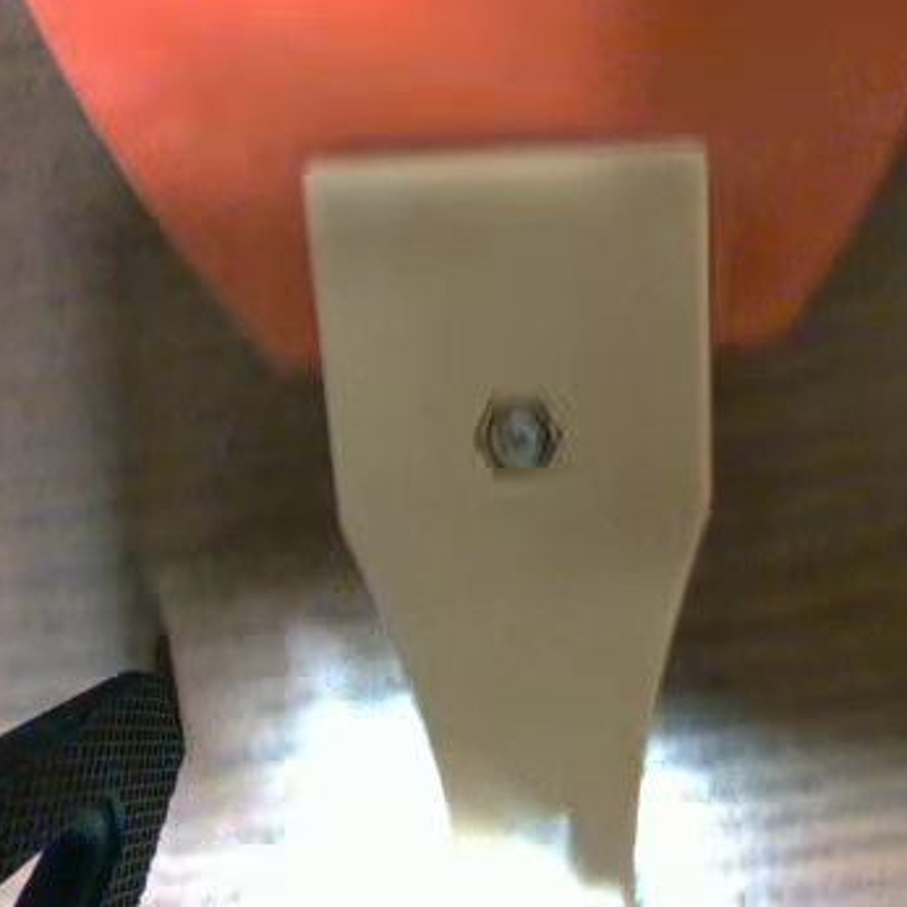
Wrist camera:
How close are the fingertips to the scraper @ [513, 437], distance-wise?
around 40 mm
